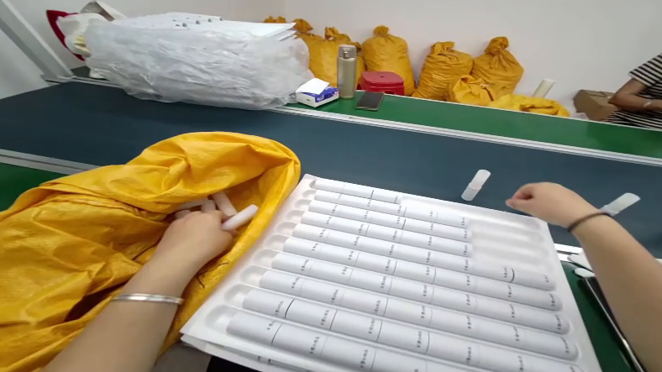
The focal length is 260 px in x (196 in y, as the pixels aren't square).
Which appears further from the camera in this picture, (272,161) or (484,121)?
(484,121)

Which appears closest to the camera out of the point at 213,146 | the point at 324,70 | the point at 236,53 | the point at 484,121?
the point at 213,146

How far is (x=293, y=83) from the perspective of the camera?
0.834 m

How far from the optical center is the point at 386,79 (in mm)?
1576

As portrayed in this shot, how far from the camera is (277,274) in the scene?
36.0 centimetres

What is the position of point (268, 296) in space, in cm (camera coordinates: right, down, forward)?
(-6.8, 16.8, 34.4)

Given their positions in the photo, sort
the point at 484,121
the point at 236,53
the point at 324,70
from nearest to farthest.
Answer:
the point at 236,53 < the point at 484,121 < the point at 324,70

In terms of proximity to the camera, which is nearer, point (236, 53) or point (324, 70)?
point (236, 53)

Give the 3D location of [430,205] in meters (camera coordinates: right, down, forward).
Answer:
(0.169, 0.043, 0.434)

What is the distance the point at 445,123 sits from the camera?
32.09 inches

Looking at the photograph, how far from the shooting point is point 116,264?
0.390 m

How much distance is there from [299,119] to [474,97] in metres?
1.486

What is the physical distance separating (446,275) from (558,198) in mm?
199

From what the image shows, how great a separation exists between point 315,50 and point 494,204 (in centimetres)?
192.9

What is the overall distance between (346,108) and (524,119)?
0.689 metres

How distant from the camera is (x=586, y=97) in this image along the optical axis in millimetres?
1870

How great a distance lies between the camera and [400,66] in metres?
1.884

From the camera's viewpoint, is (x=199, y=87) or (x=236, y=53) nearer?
(x=236, y=53)

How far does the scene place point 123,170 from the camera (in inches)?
15.47

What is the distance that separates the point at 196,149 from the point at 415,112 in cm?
68.7

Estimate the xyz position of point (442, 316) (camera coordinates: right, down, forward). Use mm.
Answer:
(128, 196, 306)

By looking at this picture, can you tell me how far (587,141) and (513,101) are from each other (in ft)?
1.363

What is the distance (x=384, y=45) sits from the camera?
186.2cm
